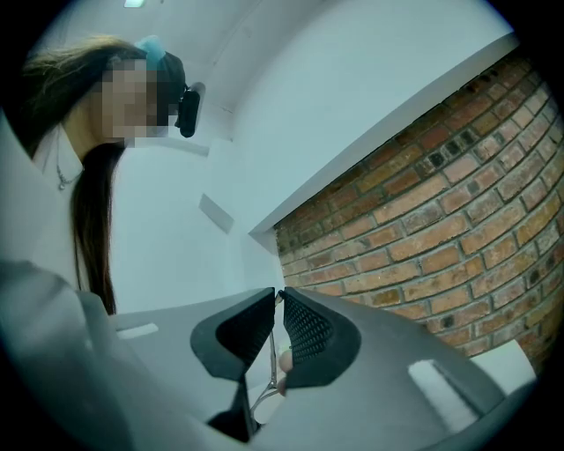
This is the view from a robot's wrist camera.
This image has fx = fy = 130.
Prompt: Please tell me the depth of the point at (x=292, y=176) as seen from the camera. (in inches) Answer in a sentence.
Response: The range from the camera to the point at (x=292, y=176) is 17.4 in.

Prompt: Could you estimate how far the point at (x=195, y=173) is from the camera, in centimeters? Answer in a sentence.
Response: The depth of the point at (x=195, y=173) is 68.7 cm.

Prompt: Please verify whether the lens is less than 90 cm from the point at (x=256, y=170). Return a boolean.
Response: True

